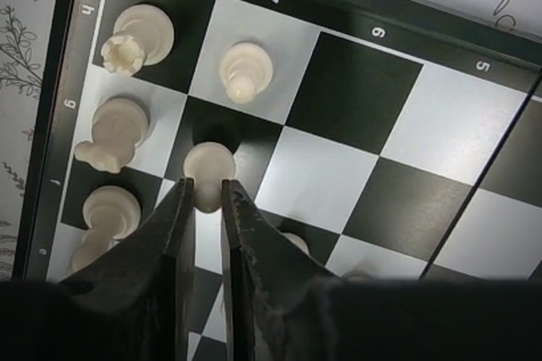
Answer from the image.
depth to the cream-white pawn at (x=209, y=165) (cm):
15.8
